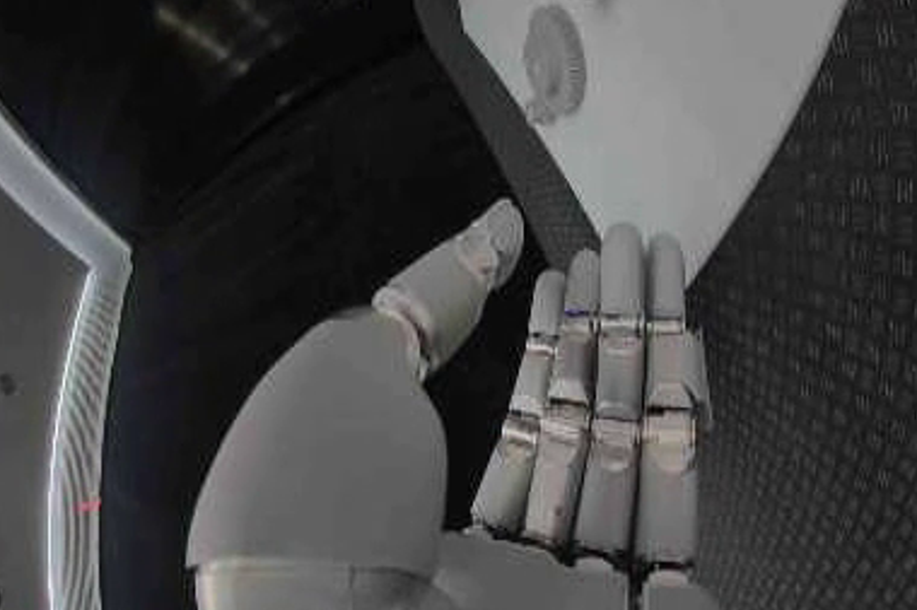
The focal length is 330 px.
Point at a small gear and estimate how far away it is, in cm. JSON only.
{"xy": [556, 59], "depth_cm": 16.6}
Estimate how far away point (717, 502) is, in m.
0.169
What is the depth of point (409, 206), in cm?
111.2
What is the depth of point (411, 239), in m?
1.073
